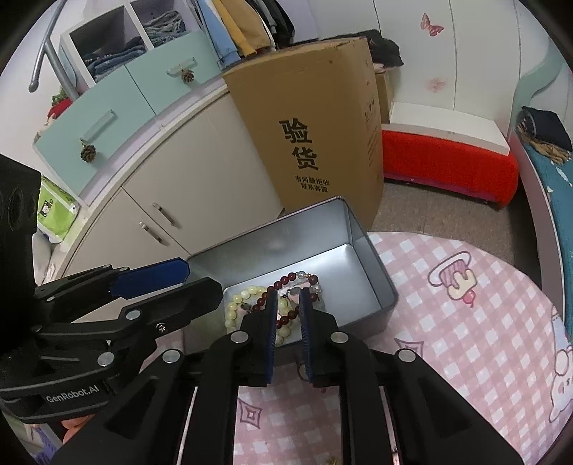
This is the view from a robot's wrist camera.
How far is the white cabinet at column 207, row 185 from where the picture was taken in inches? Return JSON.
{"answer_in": 29}
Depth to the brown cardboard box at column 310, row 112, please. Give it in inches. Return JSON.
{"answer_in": 24}
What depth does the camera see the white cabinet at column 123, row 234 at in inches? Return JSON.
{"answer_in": 20}
